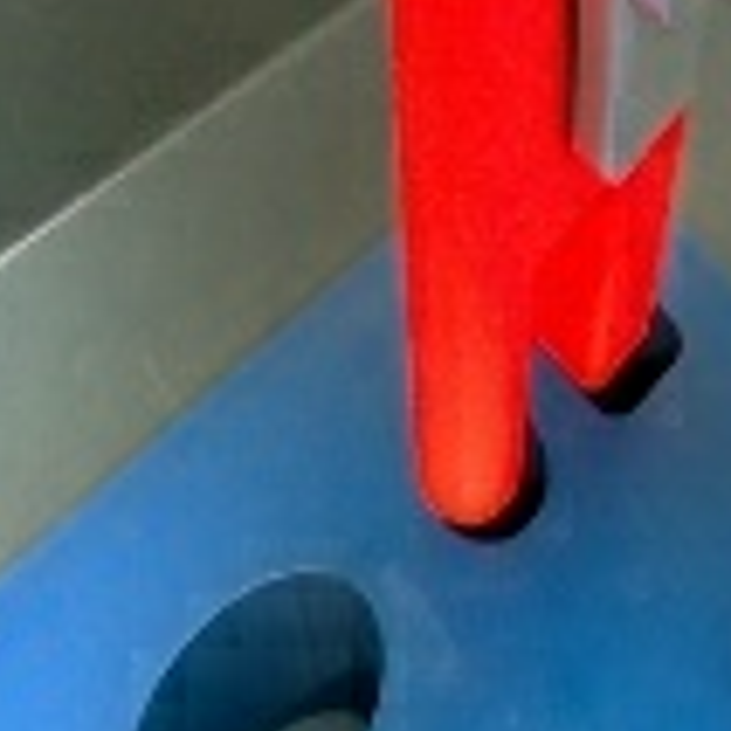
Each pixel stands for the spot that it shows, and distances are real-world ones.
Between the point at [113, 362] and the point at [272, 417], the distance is 8cm.
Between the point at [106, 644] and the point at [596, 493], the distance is 9cm.
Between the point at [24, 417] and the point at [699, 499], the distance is 16cm.
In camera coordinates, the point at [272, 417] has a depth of 21cm.
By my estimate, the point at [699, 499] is 19cm from the camera.
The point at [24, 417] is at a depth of 27cm.
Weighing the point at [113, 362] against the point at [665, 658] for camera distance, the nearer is the point at [665, 658].
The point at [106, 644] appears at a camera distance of 19cm.
